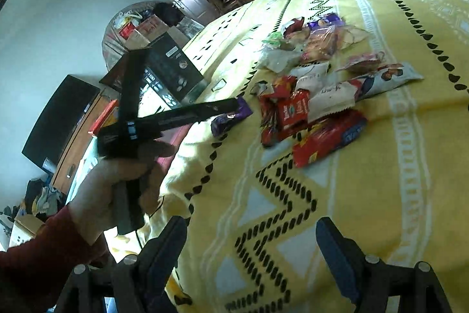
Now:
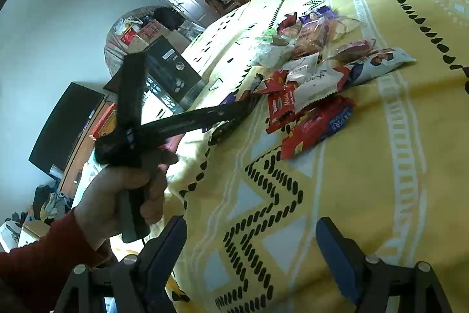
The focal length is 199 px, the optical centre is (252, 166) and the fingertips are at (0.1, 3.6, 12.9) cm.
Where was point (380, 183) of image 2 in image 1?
[389, 195]
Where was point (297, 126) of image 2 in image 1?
[310, 136]
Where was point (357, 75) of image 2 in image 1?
[368, 88]
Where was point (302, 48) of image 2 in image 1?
[310, 55]
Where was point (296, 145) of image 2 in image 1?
[309, 155]
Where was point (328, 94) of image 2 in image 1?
[344, 108]
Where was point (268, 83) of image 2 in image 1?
[276, 88]
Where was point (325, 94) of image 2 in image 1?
[341, 107]
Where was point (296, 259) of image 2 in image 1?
[312, 264]
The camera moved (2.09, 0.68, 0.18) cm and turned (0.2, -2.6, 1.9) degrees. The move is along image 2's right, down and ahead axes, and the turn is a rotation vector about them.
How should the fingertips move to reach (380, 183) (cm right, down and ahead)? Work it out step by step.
Same point in image 1: (389, 195)
Lens distortion: too large to triangulate
Estimated depth ≈ 11.3 cm
Right of the camera ≈ 8.6 cm
Down from the camera ≈ 1.1 cm
Offset = (right, down, depth) − fingertips = (8.6, 1.1, 11.3) − (0.1, 3.6, 12.9) = (8.5, -2.5, -1.6) cm
Between the fingers? no
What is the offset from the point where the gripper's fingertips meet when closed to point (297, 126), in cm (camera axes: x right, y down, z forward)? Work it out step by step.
Same point in image 1: (310, 136)
Lens distortion: small
With the camera's turn undone = (310, 136) rotated by (-0.2, 2.6, -1.9) degrees = (319, 134)
Disparity in x = 319 − 297 = 22 px
Pixels from centre = 319 − 252 = 67 px
Depth = (focal length × move right − pixels from centre × move ahead) ÷ disparity = (199 × 2.09 − 67 × 0.18) ÷ 22 = (415.91 − 12.06) ÷ 22 = 403.85 ÷ 22 = 18.4 cm
Right of the camera ≈ 4.3 cm
Down from the camera ≈ -3.8 cm
Offset = (right, down, depth) − fingertips = (4.3, -3.8, 18.4) − (0.1, 3.6, 12.9) = (4.2, -7.4, 5.5) cm
Between the fingers? no
